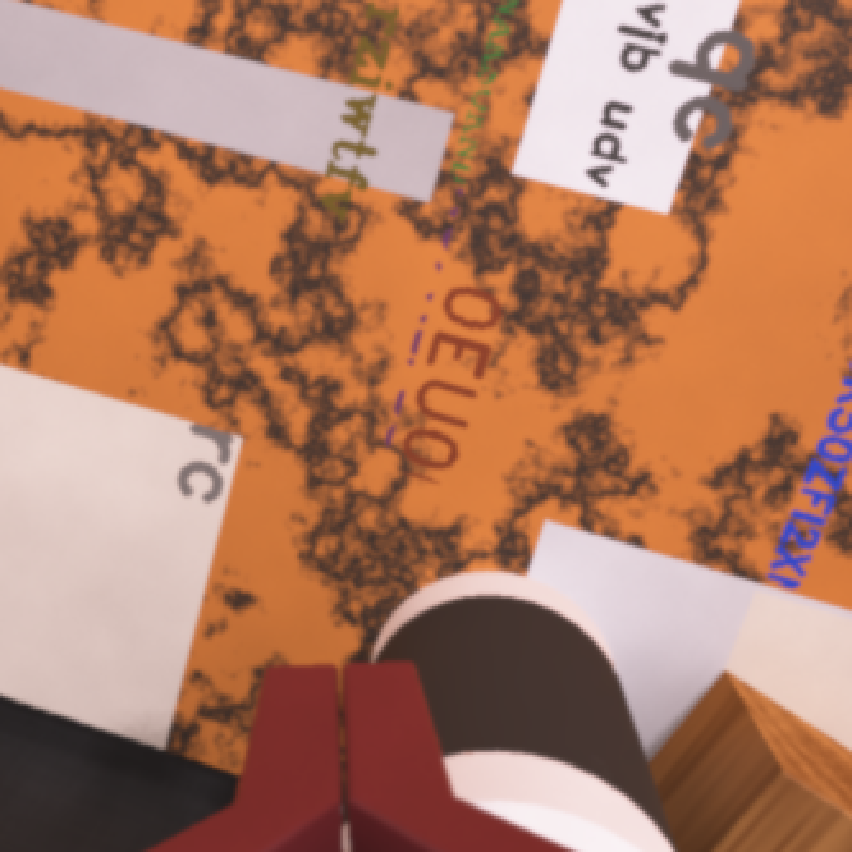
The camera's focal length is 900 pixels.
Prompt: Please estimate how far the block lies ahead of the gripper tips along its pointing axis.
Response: I'd say 2 inches.

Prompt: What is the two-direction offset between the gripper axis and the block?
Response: 4 inches right and 2 inches down, then it's aligned.

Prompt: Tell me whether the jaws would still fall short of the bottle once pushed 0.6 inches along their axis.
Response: yes

